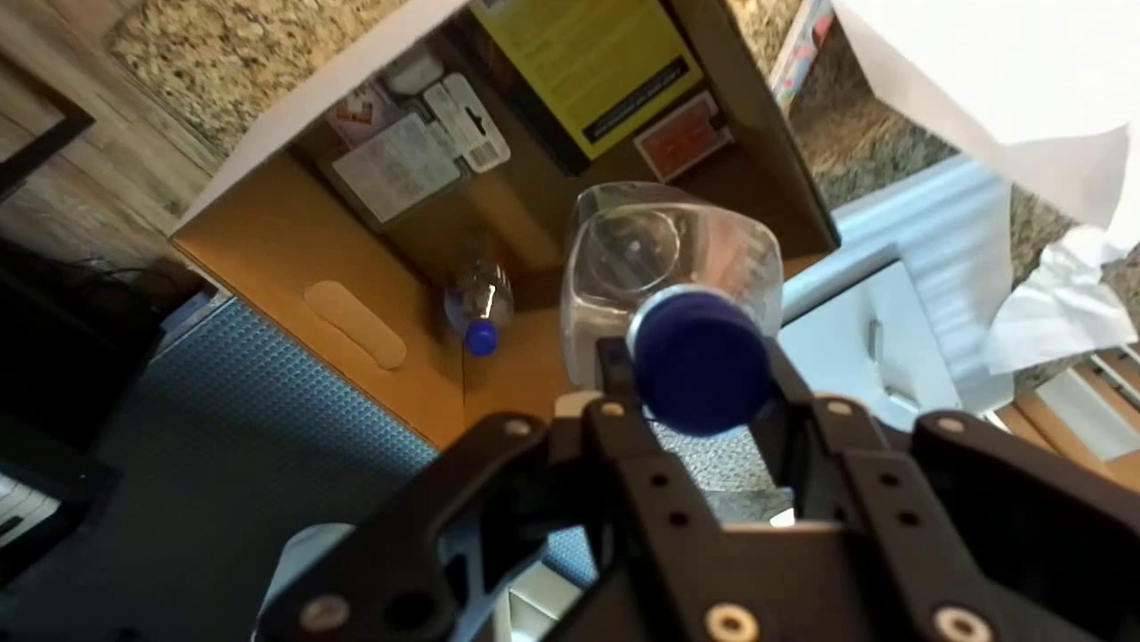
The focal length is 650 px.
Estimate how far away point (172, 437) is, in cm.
197.4
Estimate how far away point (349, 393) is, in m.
2.001
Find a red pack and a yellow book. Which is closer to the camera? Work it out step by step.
Red pack: pixel (680, 134), depth: about 69.5 cm
Yellow book: pixel (602, 71), depth: about 62.6 cm
Depths: 62.6 < 69.5
Closer: yellow book
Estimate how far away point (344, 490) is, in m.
2.234
